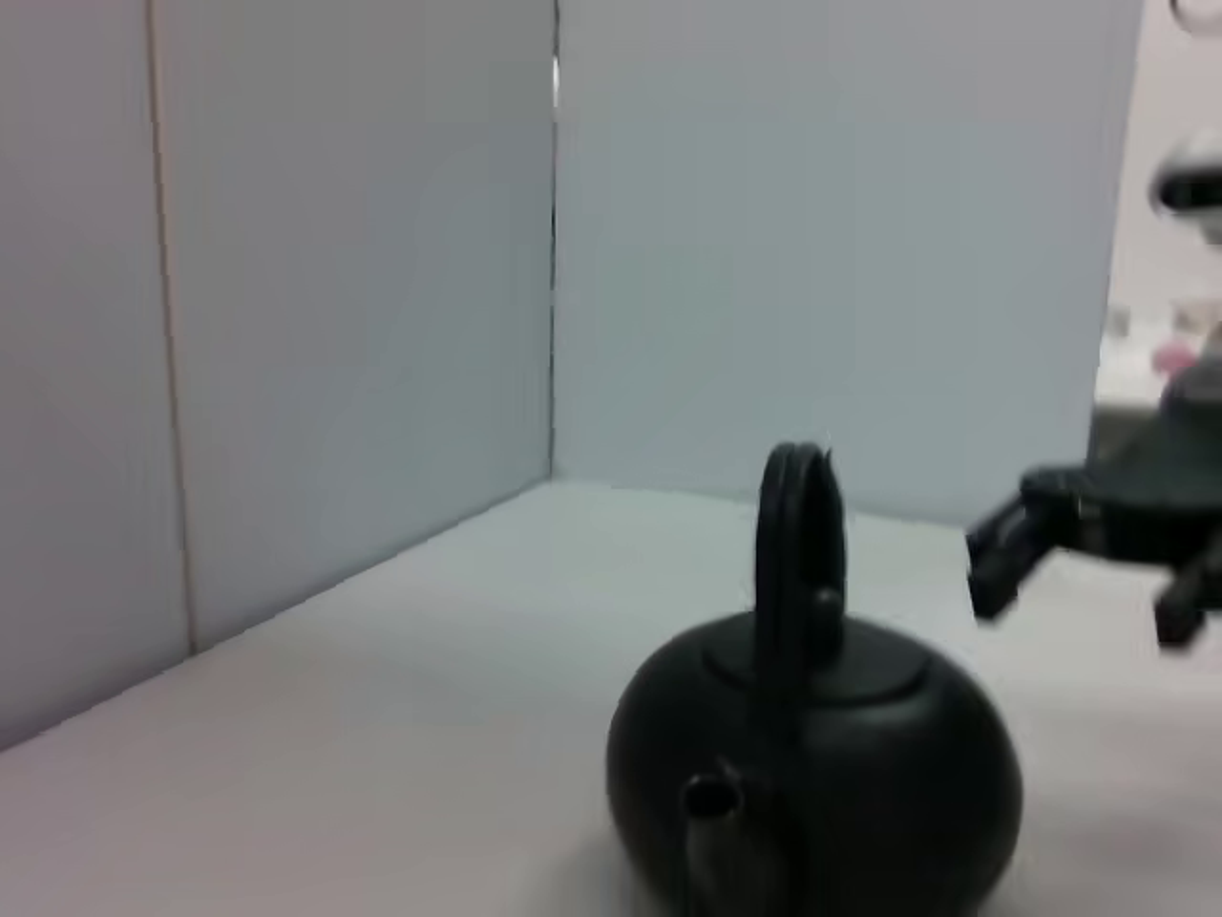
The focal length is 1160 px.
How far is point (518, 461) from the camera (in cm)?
89.0
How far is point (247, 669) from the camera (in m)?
0.57
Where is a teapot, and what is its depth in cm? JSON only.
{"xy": [808, 765], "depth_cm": 33.1}
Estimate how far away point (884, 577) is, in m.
0.72
